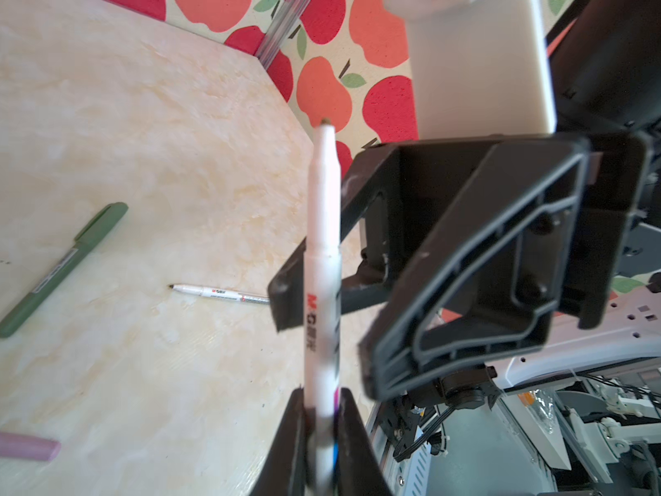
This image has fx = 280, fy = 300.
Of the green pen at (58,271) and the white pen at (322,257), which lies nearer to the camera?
The white pen, it seems.

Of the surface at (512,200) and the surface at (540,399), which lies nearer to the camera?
The surface at (512,200), it seems.

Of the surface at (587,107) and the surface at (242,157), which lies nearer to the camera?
The surface at (587,107), it seems.

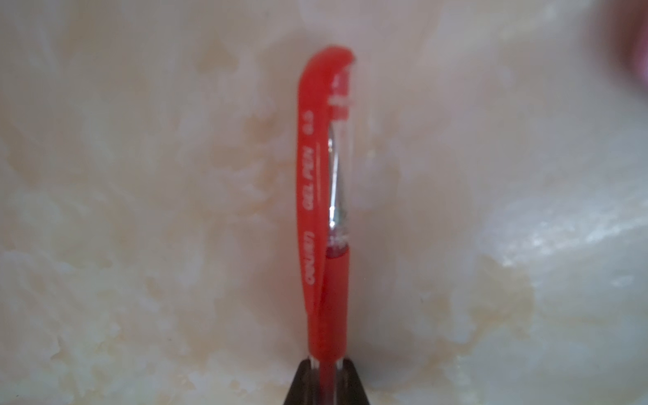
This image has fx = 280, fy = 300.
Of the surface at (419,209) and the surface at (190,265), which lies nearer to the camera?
The surface at (419,209), it seems.

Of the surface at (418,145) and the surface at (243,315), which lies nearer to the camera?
The surface at (418,145), it seems.

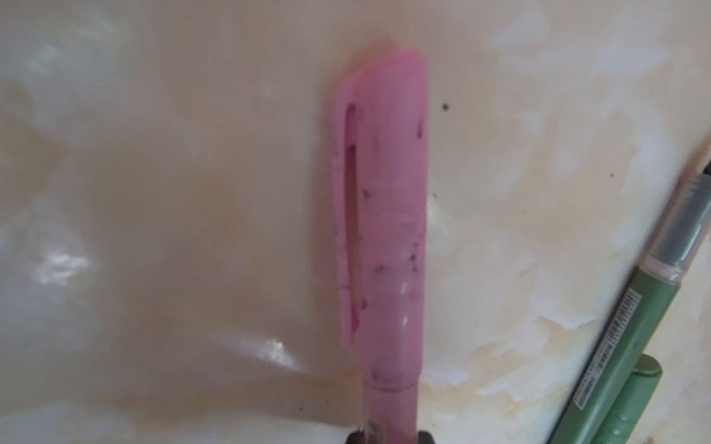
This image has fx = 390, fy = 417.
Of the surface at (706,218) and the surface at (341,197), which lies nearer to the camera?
The surface at (341,197), it seems.

